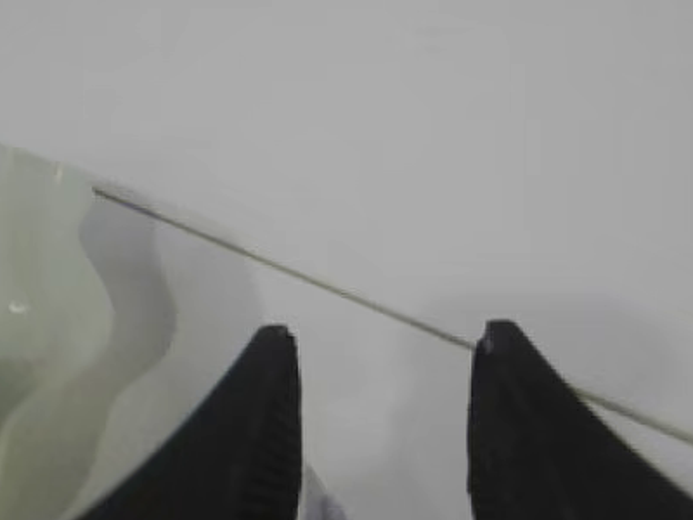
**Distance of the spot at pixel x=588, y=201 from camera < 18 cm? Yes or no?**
no

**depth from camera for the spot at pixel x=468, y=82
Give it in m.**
0.420 m

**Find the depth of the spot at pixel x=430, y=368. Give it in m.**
0.322 m

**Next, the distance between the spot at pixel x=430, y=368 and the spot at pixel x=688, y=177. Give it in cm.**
13.9 cm

